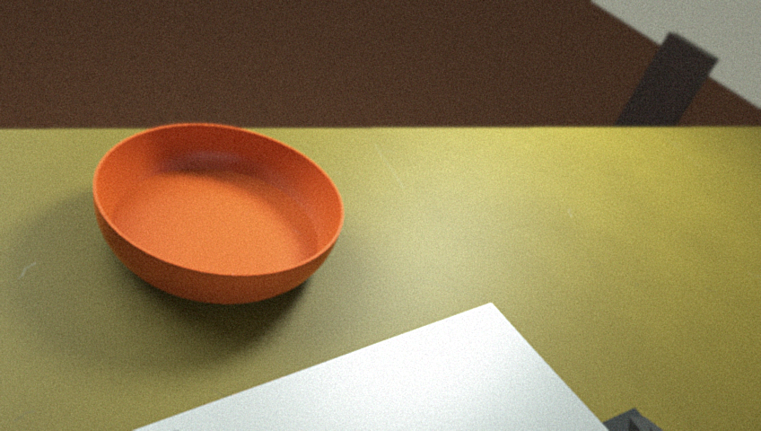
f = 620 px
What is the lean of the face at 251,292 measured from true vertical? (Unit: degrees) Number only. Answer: 12
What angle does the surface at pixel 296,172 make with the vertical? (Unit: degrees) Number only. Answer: 12
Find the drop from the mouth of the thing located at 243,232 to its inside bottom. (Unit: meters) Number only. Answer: 0.026
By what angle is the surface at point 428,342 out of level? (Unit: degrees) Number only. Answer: 0
